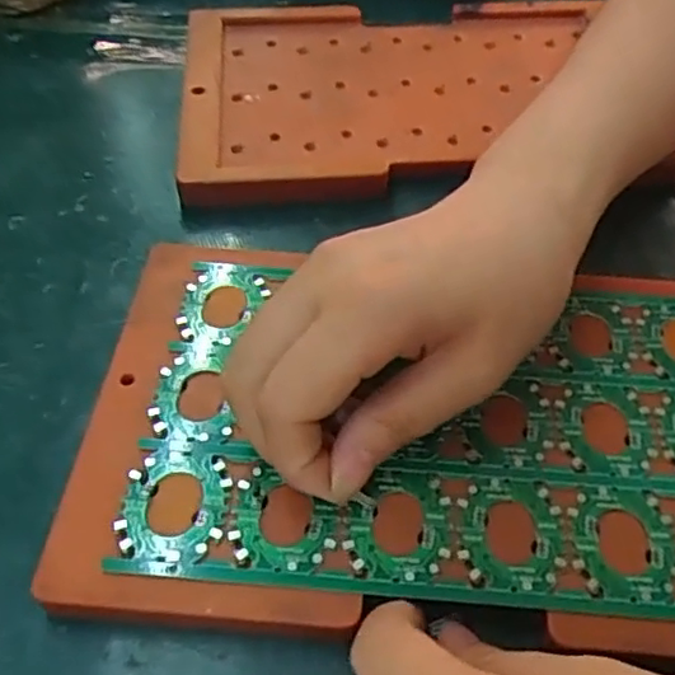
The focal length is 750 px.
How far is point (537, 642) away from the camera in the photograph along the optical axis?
0.746ft

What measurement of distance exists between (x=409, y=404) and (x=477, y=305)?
0.117ft

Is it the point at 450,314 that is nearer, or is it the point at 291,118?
the point at 450,314

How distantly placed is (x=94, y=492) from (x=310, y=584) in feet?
0.241

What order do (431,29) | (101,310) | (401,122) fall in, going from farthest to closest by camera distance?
(431,29) > (401,122) > (101,310)

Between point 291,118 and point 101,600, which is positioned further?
point 291,118

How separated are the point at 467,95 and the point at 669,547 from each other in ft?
0.779

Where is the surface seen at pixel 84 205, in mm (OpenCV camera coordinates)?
(-112, -59, 333)

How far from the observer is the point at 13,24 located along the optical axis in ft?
1.342

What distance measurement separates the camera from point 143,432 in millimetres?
249

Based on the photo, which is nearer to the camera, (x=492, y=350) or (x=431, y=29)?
(x=492, y=350)

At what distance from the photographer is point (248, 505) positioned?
0.766 ft

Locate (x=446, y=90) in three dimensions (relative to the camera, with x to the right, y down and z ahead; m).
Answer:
(0.056, -0.125, 0.370)

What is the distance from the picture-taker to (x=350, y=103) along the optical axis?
36.3 cm

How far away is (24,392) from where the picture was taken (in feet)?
0.902

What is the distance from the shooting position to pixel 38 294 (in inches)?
11.95

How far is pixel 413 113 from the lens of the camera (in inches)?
14.14

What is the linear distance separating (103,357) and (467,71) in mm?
234

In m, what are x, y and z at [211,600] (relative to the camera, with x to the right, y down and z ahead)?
(-0.035, 0.074, 0.219)

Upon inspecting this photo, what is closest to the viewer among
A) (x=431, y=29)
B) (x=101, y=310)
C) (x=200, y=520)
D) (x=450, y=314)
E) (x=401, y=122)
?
(x=450, y=314)

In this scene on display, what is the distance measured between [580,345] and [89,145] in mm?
241

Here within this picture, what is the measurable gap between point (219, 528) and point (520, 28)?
1.043 ft

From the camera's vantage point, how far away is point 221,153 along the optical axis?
33.6cm
